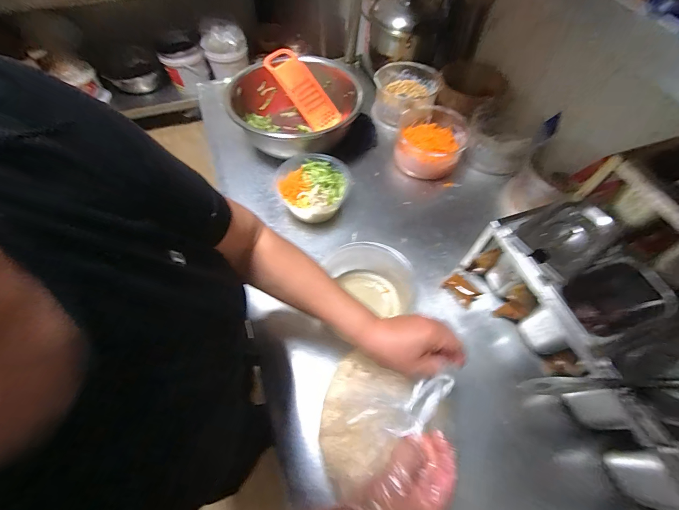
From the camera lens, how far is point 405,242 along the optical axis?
70.4 centimetres

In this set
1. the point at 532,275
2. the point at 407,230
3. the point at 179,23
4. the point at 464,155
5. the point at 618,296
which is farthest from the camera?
the point at 179,23

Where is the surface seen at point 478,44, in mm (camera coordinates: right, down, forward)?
(400, -607, 917)

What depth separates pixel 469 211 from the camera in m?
0.76

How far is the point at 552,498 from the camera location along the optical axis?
1.693 feet

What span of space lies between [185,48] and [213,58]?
148mm

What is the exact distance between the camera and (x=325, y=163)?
0.71m

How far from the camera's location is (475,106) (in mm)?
821

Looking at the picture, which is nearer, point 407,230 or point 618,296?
point 618,296

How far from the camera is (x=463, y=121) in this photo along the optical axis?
0.79 meters

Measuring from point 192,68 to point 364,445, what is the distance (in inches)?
82.73

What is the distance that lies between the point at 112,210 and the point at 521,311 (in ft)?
2.48

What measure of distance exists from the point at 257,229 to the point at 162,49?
1986 millimetres

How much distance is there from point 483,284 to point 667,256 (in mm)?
267

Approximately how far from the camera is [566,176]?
0.75 metres

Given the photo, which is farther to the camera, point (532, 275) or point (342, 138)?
point (342, 138)

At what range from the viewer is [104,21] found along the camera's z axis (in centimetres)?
170.8

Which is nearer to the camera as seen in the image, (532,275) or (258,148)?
(532,275)

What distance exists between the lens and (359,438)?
45.4 cm

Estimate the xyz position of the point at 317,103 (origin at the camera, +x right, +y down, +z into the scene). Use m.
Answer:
(-0.060, -0.413, 0.868)

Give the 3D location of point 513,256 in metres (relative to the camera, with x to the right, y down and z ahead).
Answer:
(0.279, 0.002, 0.512)

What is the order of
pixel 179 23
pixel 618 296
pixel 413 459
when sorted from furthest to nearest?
1. pixel 179 23
2. pixel 618 296
3. pixel 413 459

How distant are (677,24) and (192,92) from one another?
2.13 meters
